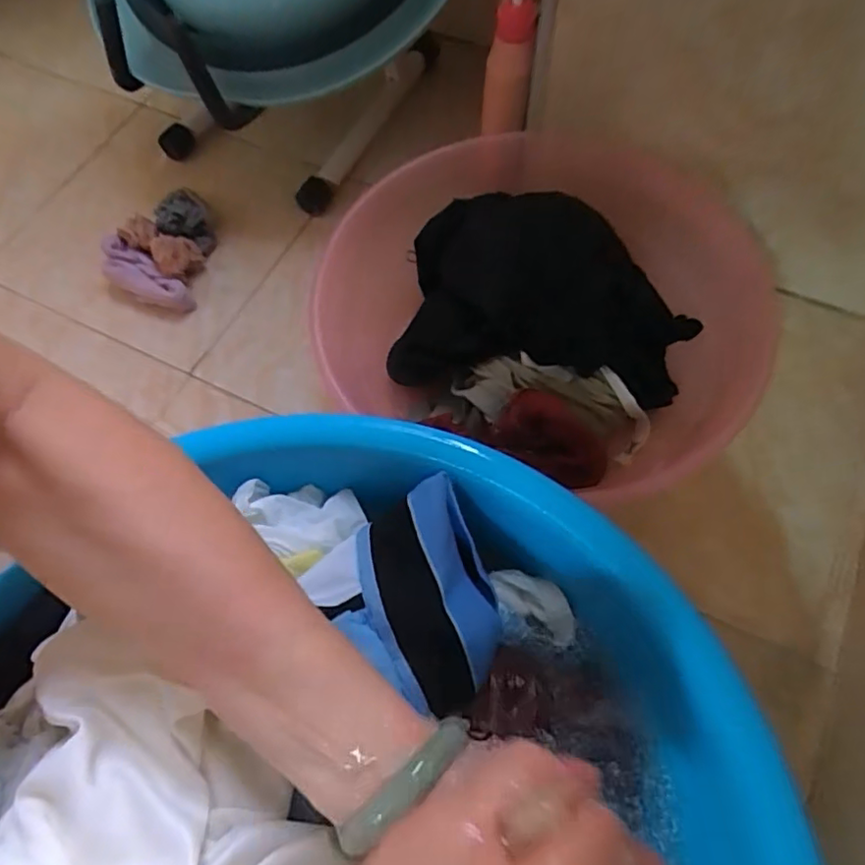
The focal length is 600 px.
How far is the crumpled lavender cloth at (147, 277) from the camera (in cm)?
62.5
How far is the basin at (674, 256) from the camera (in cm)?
54.0
